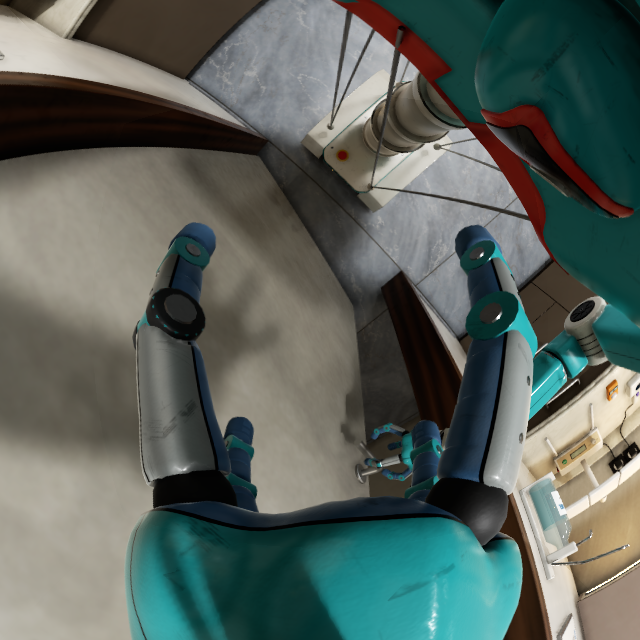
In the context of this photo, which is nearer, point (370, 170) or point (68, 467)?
point (68, 467)

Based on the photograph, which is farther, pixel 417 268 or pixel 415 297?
pixel 417 268

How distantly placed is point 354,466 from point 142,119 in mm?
833

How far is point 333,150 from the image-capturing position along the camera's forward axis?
0.942 meters

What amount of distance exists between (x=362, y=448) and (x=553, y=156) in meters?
0.586

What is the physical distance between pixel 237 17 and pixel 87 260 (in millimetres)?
1331

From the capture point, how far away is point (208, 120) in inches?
21.44

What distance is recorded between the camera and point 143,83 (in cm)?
42.0

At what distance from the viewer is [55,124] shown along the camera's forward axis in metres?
0.186

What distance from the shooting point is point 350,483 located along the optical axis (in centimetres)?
56.2

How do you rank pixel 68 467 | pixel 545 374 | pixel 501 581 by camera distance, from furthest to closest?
pixel 545 374
pixel 68 467
pixel 501 581

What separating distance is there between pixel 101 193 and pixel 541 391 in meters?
0.711

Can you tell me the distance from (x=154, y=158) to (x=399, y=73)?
1.157 meters

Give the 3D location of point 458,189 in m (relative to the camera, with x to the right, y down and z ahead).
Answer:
(0.662, -0.623, 1.181)

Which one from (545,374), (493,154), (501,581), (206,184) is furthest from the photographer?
(206,184)

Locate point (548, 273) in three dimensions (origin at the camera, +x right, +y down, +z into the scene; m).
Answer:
(1.225, -0.249, 1.205)

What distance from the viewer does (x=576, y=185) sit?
3.00 inches

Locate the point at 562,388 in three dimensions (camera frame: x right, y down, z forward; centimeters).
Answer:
(94.0, 26.6, 82.6)

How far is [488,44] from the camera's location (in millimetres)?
64

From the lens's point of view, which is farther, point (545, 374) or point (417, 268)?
point (417, 268)

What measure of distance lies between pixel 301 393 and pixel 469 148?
1311 mm

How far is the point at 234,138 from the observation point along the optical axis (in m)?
0.782

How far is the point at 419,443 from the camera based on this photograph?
13.2 cm
